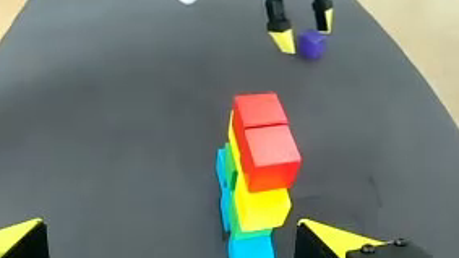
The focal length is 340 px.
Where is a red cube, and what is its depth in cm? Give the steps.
Position in the image: (268, 150)
Edge pixels: (265, 128), (274, 189)
Apparent size = √((274 - 265)² + (189 - 128)²) = 62 px
True size ≈ 3.9 cm
Depth = focal length × true size / apparent size = 340 × 3.9 / 62 = 21.4 cm
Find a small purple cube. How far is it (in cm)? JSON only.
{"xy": [312, 39], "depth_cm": 46.0}
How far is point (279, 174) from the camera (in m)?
0.202
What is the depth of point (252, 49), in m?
0.490
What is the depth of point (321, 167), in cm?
33.1
